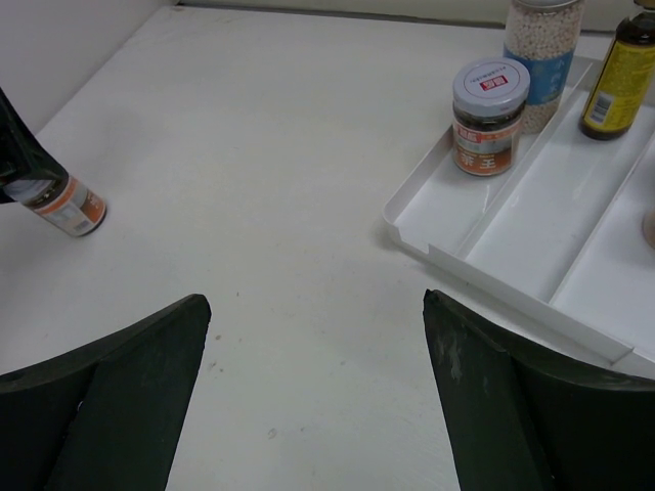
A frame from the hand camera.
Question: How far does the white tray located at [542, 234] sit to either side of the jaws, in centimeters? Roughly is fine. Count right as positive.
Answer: +20

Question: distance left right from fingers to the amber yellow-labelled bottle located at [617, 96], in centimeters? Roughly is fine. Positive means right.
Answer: +26

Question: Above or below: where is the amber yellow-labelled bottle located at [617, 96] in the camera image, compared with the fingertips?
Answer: above

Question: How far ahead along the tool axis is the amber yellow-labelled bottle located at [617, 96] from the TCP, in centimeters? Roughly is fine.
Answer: 24

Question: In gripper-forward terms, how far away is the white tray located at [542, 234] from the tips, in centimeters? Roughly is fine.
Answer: 16

